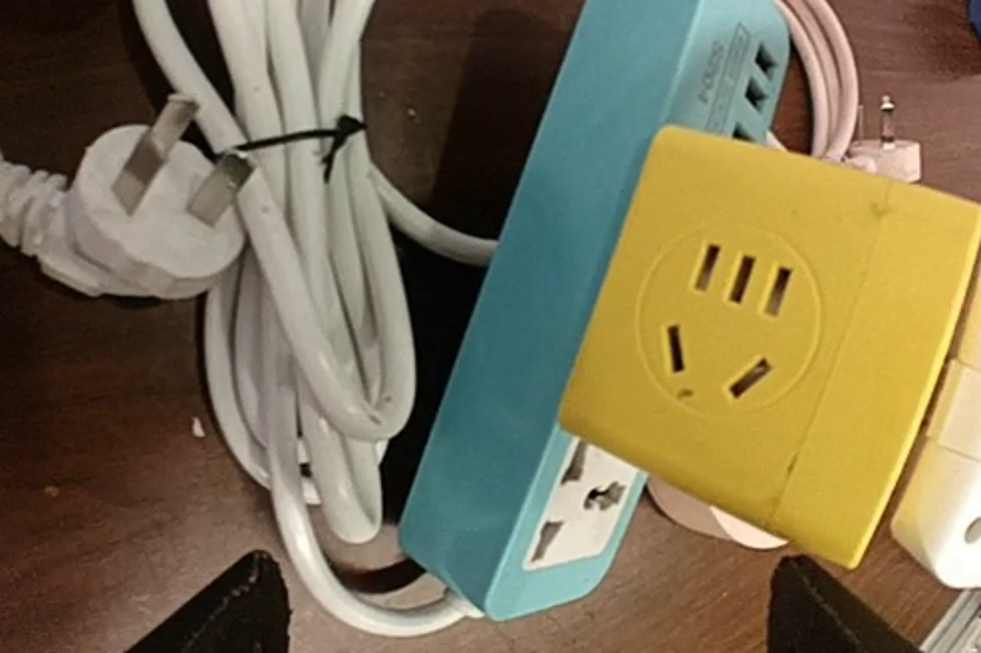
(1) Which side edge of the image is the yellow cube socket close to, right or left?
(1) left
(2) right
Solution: 2
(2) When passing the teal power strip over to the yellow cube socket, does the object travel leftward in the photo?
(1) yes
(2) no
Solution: 2
